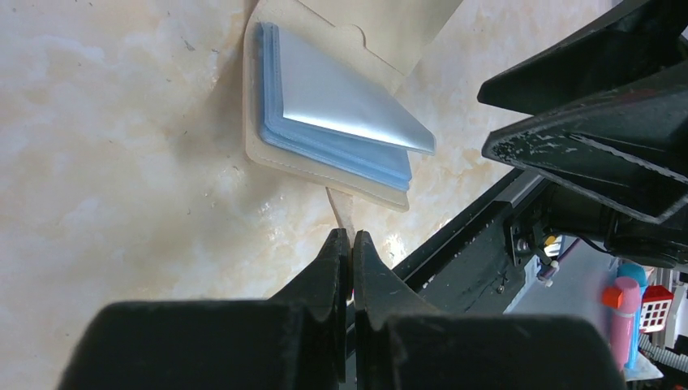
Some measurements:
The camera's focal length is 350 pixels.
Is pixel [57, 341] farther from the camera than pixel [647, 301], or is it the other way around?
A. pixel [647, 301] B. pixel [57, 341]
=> A
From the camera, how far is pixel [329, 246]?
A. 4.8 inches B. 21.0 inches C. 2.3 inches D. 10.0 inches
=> A
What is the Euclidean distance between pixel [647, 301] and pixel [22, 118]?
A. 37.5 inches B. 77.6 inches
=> A
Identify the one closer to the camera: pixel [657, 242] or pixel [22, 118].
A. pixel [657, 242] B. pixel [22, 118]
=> B
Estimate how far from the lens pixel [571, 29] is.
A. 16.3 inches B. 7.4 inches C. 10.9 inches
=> A
